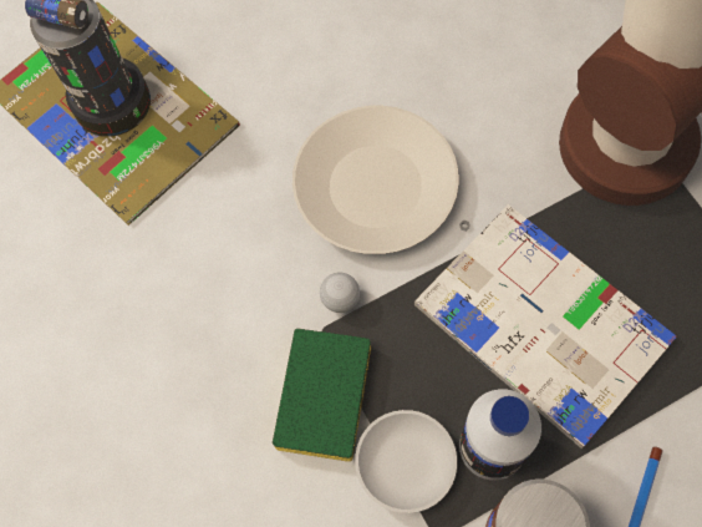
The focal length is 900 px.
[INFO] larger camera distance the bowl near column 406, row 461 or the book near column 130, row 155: The book
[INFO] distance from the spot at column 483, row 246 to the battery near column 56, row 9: 462 millimetres
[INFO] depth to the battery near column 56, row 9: 820 millimetres
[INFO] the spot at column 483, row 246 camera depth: 903 millimetres
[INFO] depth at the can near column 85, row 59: 860 millimetres
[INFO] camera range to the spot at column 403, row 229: 919 millimetres
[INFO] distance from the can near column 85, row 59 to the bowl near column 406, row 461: 487 millimetres
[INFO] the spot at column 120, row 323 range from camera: 905 millimetres
